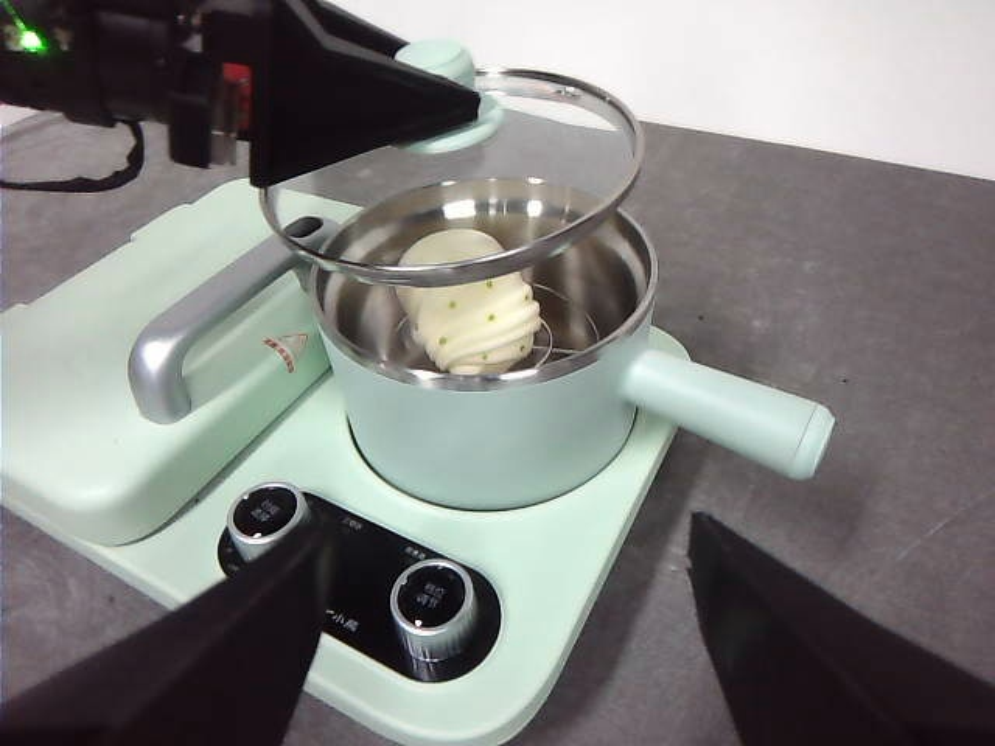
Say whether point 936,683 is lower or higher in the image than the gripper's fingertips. lower
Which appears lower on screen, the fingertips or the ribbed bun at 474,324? the fingertips
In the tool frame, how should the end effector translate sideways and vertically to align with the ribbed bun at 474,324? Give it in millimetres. 16 millimetres left, then 23 millimetres down
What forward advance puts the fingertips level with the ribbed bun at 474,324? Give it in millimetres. approx. 201 millimetres
